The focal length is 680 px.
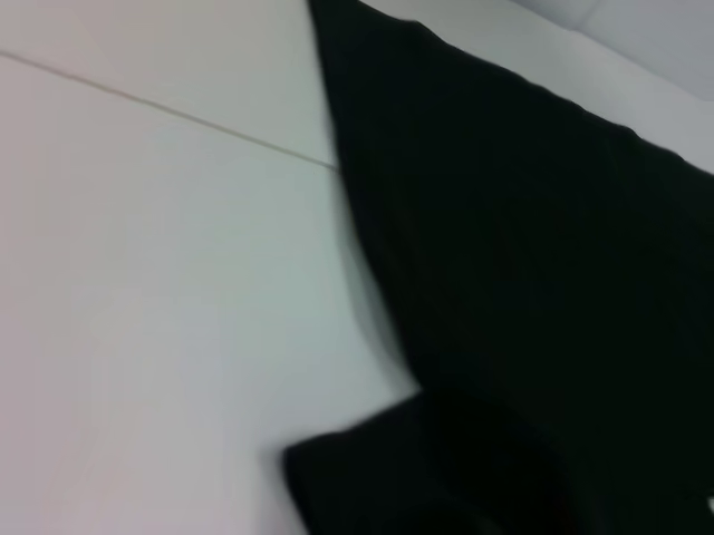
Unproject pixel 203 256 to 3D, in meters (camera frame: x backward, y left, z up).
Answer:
(-0.260, 0.056, 0.006)

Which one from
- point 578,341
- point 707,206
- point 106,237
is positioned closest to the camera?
point 106,237

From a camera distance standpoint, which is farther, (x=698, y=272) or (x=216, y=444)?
(x=698, y=272)

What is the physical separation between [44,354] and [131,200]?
8.4 centimetres

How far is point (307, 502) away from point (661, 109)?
81.0cm

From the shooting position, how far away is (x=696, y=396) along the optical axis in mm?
368

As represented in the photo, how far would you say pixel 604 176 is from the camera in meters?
0.551

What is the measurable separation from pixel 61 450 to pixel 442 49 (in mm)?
480

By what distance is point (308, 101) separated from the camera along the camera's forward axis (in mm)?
399

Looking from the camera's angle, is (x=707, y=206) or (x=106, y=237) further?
(x=707, y=206)

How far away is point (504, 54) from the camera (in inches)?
27.00

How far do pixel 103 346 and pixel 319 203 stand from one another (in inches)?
5.66

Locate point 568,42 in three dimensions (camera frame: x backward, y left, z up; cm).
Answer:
(-87.6, -27.9, 29.3)

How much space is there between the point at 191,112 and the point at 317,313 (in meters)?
0.128

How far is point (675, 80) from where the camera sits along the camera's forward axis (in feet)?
3.362

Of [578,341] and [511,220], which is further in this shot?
[511,220]

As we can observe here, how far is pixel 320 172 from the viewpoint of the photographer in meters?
0.348

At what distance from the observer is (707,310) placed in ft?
1.508

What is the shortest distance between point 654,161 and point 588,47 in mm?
332

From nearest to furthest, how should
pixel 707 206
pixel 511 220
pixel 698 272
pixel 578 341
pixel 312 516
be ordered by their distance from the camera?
pixel 312 516 < pixel 578 341 < pixel 511 220 < pixel 698 272 < pixel 707 206

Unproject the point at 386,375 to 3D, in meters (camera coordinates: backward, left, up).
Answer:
(-0.263, -0.014, -0.040)

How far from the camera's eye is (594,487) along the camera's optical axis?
26.5cm

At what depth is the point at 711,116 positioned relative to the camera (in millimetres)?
986
